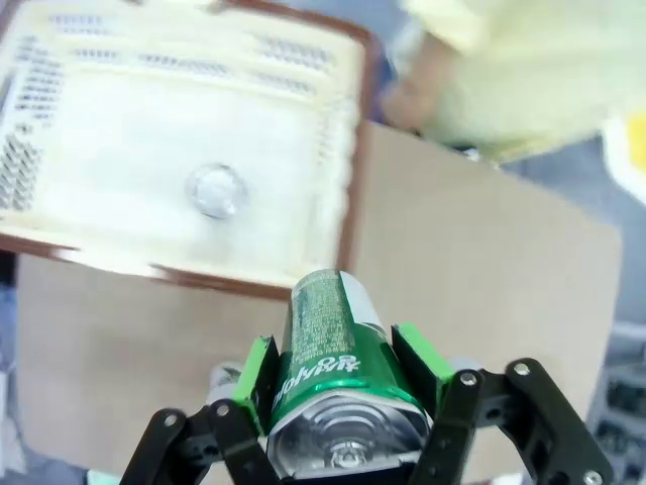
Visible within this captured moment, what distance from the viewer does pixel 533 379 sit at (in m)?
0.10

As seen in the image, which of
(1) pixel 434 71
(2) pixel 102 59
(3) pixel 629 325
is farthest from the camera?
(3) pixel 629 325

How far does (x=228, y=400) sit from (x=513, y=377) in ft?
0.31

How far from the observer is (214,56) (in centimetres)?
37.0

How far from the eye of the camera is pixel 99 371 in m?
0.42

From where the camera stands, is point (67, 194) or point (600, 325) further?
point (600, 325)

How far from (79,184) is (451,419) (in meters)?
0.50

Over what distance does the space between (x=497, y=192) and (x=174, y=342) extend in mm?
569

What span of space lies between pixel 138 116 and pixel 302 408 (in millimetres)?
465

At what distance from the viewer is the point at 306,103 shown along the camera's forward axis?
0.48m

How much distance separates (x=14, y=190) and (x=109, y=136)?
0.15 meters

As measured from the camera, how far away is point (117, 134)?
16.62 inches

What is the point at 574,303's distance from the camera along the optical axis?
65.9cm

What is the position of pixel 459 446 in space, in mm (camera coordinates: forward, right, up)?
(79, 34, -50)

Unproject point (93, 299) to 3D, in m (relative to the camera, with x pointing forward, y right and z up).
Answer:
(0.425, -0.311, -0.069)

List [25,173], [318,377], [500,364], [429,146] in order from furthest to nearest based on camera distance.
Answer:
1. [500,364]
2. [429,146]
3. [25,173]
4. [318,377]

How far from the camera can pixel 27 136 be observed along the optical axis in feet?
1.06

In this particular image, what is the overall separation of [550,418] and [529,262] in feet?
2.04

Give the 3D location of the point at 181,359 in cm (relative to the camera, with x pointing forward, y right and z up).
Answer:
(45.7, -19.3, -15.0)

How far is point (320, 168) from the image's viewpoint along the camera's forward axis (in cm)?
49.1

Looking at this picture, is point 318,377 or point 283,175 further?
point 283,175

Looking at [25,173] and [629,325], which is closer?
[25,173]

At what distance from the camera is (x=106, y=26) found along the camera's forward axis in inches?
11.71
